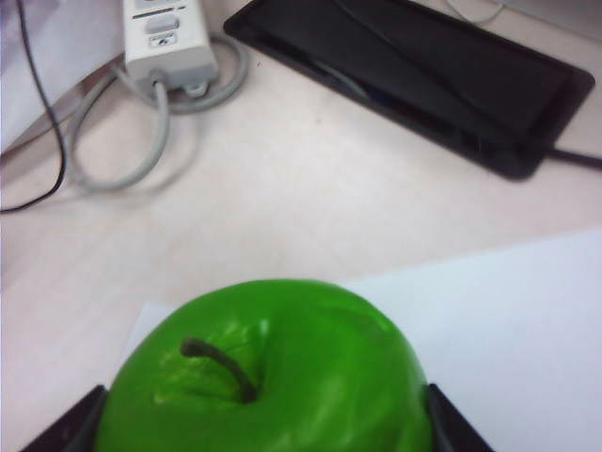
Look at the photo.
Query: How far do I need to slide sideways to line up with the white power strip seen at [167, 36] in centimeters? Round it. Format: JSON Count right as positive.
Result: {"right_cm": -9}
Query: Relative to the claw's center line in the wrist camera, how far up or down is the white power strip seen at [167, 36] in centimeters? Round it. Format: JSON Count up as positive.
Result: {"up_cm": 4}
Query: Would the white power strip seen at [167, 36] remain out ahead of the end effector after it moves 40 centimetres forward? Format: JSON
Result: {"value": false}
